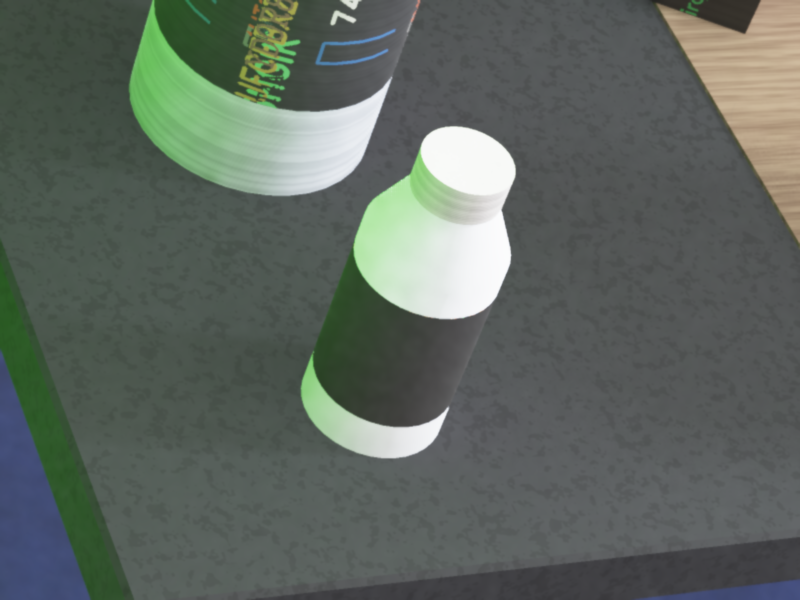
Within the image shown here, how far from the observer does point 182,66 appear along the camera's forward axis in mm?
1050

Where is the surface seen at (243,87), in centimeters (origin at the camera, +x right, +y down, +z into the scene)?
(-5.3, -7.2, 104.0)

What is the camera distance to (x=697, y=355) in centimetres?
107.7

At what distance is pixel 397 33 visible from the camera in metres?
1.046

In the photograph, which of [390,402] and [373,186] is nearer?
[390,402]

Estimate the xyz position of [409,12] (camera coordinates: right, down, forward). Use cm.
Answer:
(0.3, -9.8, 104.4)

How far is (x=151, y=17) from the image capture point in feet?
3.503

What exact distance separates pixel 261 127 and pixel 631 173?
6.28 inches

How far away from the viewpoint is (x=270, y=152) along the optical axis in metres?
1.059

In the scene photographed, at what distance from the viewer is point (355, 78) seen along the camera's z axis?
1046mm

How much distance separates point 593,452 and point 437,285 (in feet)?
0.369

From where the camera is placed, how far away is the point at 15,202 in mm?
1035

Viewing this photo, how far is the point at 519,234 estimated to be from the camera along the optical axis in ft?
3.596

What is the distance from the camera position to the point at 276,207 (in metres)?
1.070

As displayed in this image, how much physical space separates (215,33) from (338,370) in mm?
130

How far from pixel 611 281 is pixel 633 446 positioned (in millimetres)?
80

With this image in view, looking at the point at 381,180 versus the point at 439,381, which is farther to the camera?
the point at 381,180

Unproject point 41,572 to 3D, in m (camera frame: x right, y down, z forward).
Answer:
(-0.240, 0.183, 2.062)

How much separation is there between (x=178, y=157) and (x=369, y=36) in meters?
0.086

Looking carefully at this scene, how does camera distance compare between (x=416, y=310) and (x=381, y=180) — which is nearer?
(x=416, y=310)

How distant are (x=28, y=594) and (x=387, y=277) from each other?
1140mm
